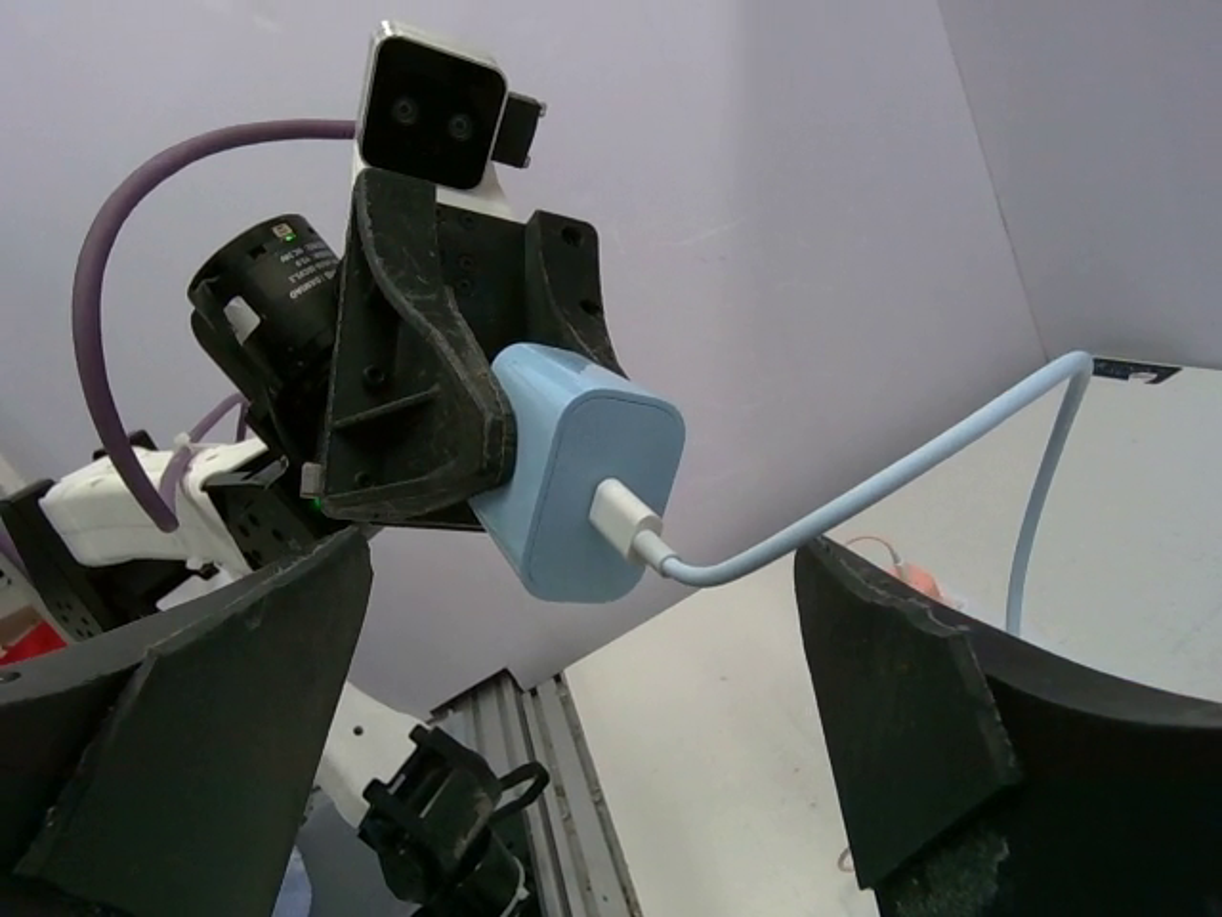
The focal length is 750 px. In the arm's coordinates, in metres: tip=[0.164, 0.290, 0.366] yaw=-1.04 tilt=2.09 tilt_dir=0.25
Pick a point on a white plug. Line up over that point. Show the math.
White plug: at (631, 516)
Spot straight below the gripper: (579, 553)
Gap right in the picture ≈ 0.016 m
Gap up in the picture ≈ -0.019 m (measured parallel to the ground, though from here the point appears above the landing spot)
Picture right, in the arm's axes = (cos(yaw), sin(yaw)) = (cos(-1.04), sin(-1.04)) = (0.506, -0.862)
Picture up, in the arm's axes = (-sin(yaw), cos(yaw)) = (0.862, 0.506)
Move = gap right × picture right + gap up × picture up = 0.016 × (0.506, -0.862) + (-0.019) × (0.862, 0.506) = (-0.008, -0.023) m
Target = tip + move = (0.164, 0.290) + (-0.008, -0.023) = (0.156, 0.267) m
Distance to move = √((-0.008)² + (-0.023)²) = 0.024 m
Already lined up (within 0.02 m)? 0.024 ≥ 0.02, so no
